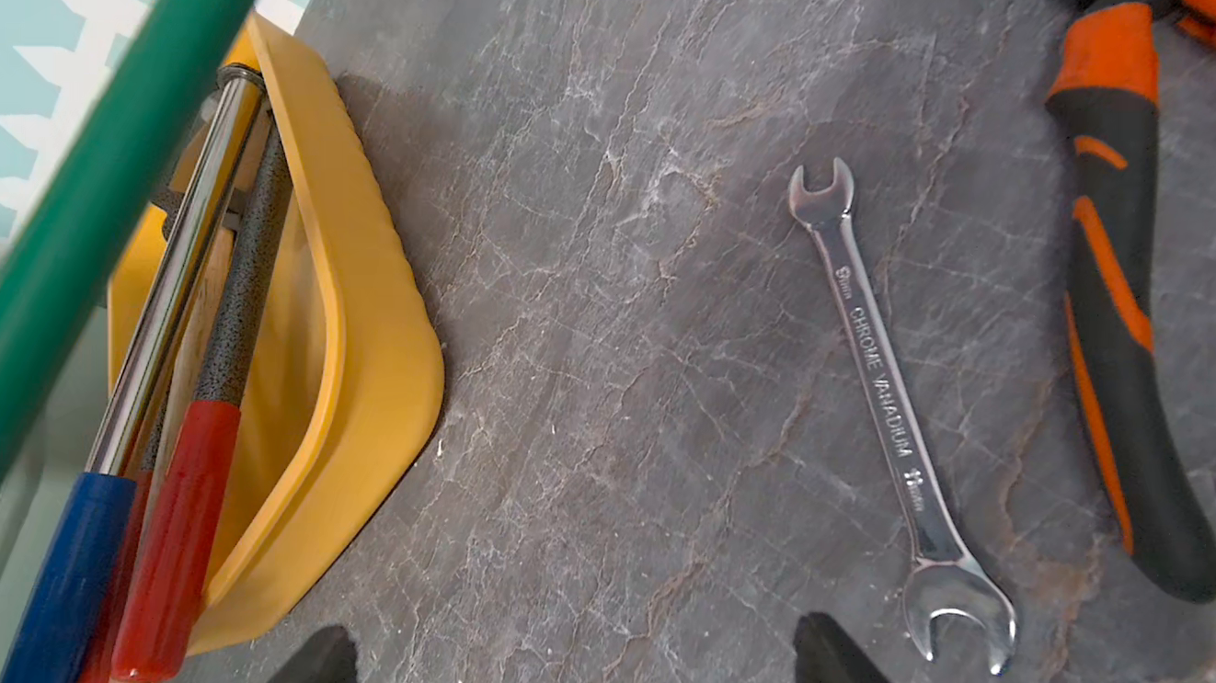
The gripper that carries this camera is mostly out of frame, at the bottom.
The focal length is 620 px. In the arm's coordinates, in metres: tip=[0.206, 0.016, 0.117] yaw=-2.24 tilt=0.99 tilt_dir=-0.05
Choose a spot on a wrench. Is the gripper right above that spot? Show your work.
Wrench: at (948, 586)
Where the gripper would land: (831, 604)
Error right in the picture: about 0.031 m
Error up in the picture: about 0.007 m
Picture right, in the arm's axes = (cos(yaw), sin(yaw)) = (cos(-2.24), sin(-2.24)) = (-0.620, -0.784)
Picture up, in the arm's axes = (-sin(yaw), cos(yaw)) = (0.784, -0.620)
Move = error right * picture right + error up * picture up = 0.031 * (-0.620, -0.784) + 0.007 * (0.784, -0.620) = (-0.014, -0.029) m
New position = tip + move = (0.206, 0.016) + (-0.014, -0.029) = (0.192, -0.013) m
Distance to move = sqrt((-0.014)^2 + (-0.029)^2) = 0.032 m
Lined up (within 0.02 m)? 0.032 >= 0.02, so no
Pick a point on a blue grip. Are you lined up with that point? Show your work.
Blue grip: at (41, 670)
Where the gripper would land: (831, 604)
Error right in the picture: about -0.294 m
Error up in the picture: about -0.039 m
Picture right, in the arm's axes = (cos(yaw), sin(yaw)) = (cos(-2.24), sin(-2.24)) = (-0.620, -0.784)
Picture up, in the arm's axes = (-sin(yaw), cos(yaw)) = (0.784, -0.620)
Move = error right * picture right + error up * picture up = -0.294 * (-0.620, -0.784) + (-0.039) * (0.784, -0.620) = (0.152, 0.255) m
New position = tip + move = (0.206, 0.016) + (0.152, 0.255) = (0.358, 0.271) m
Distance to move = sqrt(0.152^2 + 0.255^2) = 0.297 m
Lined up (within 0.02 m)? 0.297 >= 0.02, so no
